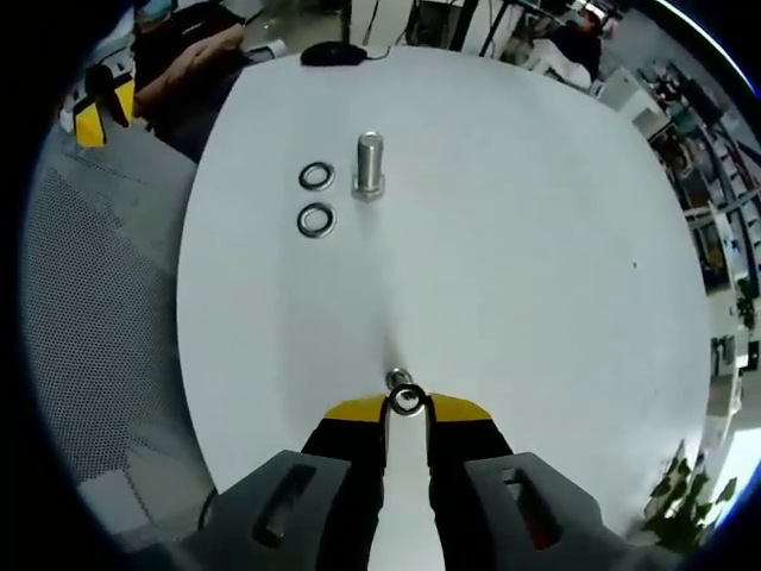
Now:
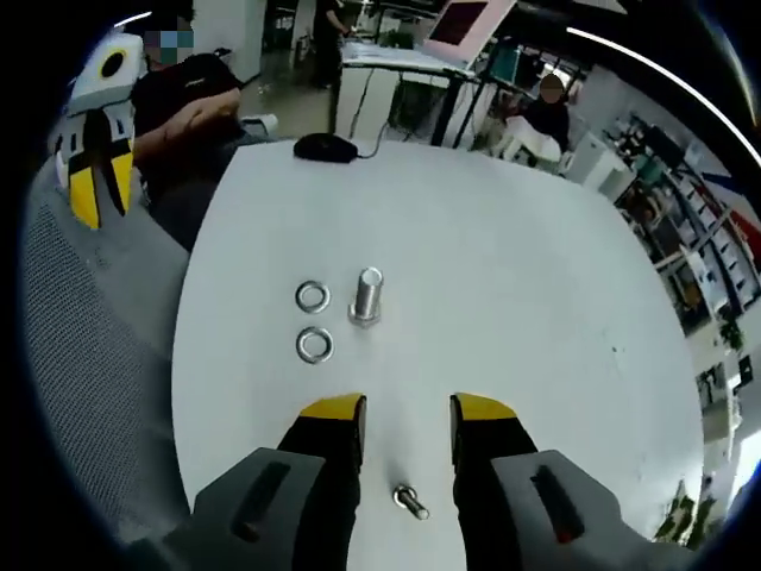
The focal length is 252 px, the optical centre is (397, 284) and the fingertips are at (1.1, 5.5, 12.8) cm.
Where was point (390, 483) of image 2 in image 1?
[384, 365]
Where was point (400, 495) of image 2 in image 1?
[394, 377]
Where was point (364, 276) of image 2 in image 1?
[362, 138]
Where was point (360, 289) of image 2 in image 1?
[360, 156]
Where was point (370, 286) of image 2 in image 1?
[369, 148]
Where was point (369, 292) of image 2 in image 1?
[369, 156]
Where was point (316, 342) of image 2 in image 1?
[317, 217]
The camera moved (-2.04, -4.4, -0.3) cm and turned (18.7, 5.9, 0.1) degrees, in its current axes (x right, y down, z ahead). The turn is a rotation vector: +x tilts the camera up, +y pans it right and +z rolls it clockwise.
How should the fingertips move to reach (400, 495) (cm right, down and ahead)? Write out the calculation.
Same point in image 1: (394, 377)
Lens distortion: large, but it mostly cancels out here
Without the rotation = (394, 377) rotated by (-18.7, -5.9, -0.1) degrees = (365, 489)
Shift in x = 365 - 400 = -35 px
Pixels from centre = 365 - 397 = -32 px
Depth = (focal length · move right - pixels from centre · move ahead) / shift = (252 · (-2.04) - (-32) · (-0.3)) / (-35) = (-514.08 - 9.6) / (-35) = -523.68 / (-35) = 15.0 cm
Right of the camera ≈ 0.2 cm
Down from the camera ≈ 17.1 cm
Offset = (right, down, depth) - fingertips = (0.2, 17.1, 15.0) - (1.1, 5.5, 12.8) = (-0.9, 11.6, 2.2) cm
Between the fingers? no
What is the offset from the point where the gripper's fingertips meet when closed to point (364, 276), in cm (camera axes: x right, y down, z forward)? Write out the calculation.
Same point in image 1: (362, 138)
Lens distortion: too large to triangulate
Depth by eye ≈ 19.2 cm
Right of the camera = (x - centre x) · depth / focal length = (364 - 397) · 19.2 / 252 = -2.5 cm
Down from the camera = (y - centre y) · depth / focal length = (276 - 284) · 19.2 / 252 = -0.6 cm
Offset = (right, down, depth) - fingertips = (-2.5, -0.6, 19.2) - (1.1, 5.5, 12.8) = (-3.6, -6.1, 6.4) cm
Between the fingers? no
